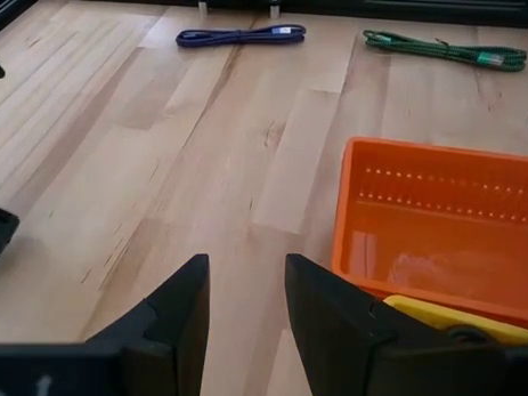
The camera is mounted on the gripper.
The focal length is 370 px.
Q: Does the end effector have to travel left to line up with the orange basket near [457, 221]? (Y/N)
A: N
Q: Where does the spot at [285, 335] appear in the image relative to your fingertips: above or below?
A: The spot at [285, 335] appears below the fingertips in the image.
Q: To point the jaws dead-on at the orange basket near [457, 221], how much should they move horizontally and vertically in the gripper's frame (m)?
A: Shift 0.177 metres to the right and 0.051 metres down.
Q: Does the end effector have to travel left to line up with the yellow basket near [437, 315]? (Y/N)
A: N
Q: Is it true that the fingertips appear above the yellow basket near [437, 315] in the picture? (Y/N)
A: Y.
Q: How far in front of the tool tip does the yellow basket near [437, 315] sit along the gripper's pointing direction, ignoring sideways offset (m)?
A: Around 0.058 metres to go.
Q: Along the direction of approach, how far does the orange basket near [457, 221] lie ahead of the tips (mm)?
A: Around 168 millimetres to go.
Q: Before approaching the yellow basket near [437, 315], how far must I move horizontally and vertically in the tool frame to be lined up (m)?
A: Aligning the claw with the yellow basket near [437, 315] in the gripper's own frame takes 0.101 metres to the right and 0.058 metres down.
